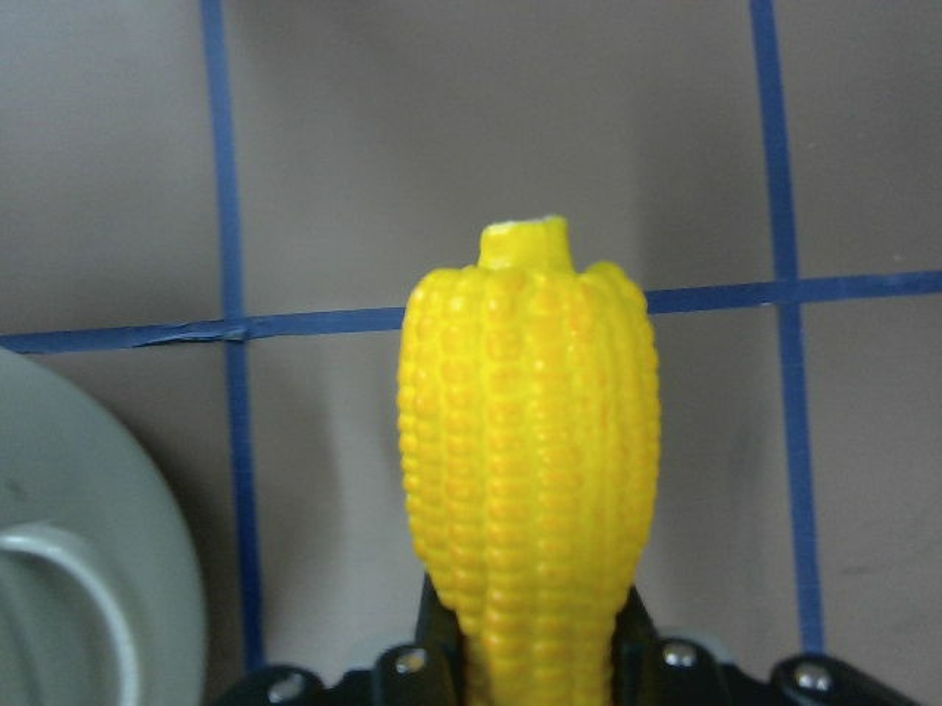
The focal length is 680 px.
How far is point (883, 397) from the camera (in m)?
0.283
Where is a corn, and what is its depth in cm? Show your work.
Position in the image: (532, 411)
Edges: (402, 461), (657, 461)
Span in the image = 657 − 402 = 255 px
Real span ≈ 4.9 cm
Depth = focal length × real span / span in the image = 680 × 4.9 / 255 = 13.1 cm
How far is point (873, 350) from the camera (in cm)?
28.3
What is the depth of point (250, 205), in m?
0.307
